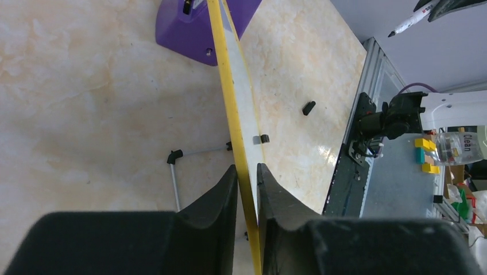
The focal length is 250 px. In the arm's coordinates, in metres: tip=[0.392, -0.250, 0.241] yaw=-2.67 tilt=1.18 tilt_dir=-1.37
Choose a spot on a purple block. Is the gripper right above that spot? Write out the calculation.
Purple block: at (183, 30)
Spot straight below the gripper: (157, 182)
Error right in the picture: about 0.002 m
Error up in the picture: about 0.195 m
Picture right, in the arm's axes = (cos(yaw), sin(yaw)) = (cos(-2.67), sin(-2.67)) = (-0.891, -0.454)
Picture up, in the arm's axes = (-sin(yaw), cos(yaw)) = (0.454, -0.891)
Move = error right * picture right + error up * picture up = 0.002 * (-0.891, -0.454) + 0.195 * (0.454, -0.891) = (0.087, -0.175) m
New position = tip + move = (0.392, -0.250) + (0.087, -0.175) = (0.479, -0.425) m
Length of the move = sqrt(0.087^2 + (-0.175)^2) = 0.195 m
Lined up (within 0.02 m)? 0.195 >= 0.02, so no
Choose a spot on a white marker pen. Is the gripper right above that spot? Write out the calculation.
White marker pen: at (423, 11)
Spot straight below the gripper: (157, 182)
Error right in the picture: about 0.182 m
Error up in the picture: about 0.164 m
Picture right, in the arm's axes = (cos(yaw), sin(yaw)) = (cos(-2.67), sin(-2.67)) = (-0.891, -0.454)
Picture up, in the arm's axes = (-sin(yaw), cos(yaw)) = (0.454, -0.891)
Move = error right * picture right + error up * picture up = 0.182 * (-0.891, -0.454) + 0.164 * (0.454, -0.891) = (-0.088, -0.229) m
New position = tip + move = (0.392, -0.250) + (-0.088, -0.229) = (0.304, -0.479) m
Length of the move = sqrt((-0.088)^2 + (-0.229)^2) = 0.245 m
Lined up (within 0.02 m)? 0.245 >= 0.02, so no
